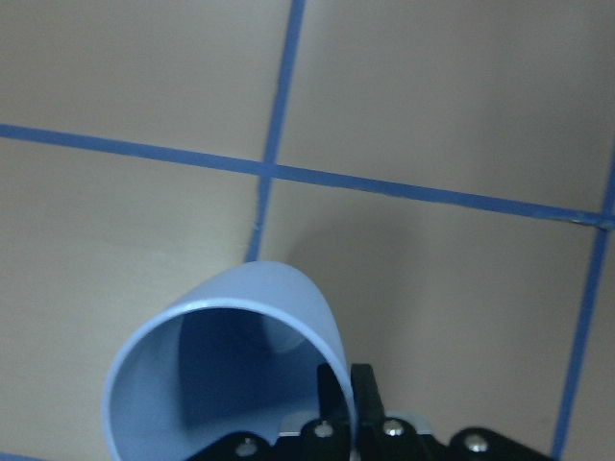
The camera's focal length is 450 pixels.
What's the camera depth reading for pixel column 304, row 279? Tell me briefly.
=> 24.6 centimeters, roughly.
how much further back is pixel column 326, row 136 compared to pixel column 168, row 446
Tell me briefly.
=> That's about 15.2 centimeters.
Depth ordering question: pixel column 162, row 38 in front of pixel column 334, row 412 relative to the camera? Answer yes or no.
=> no
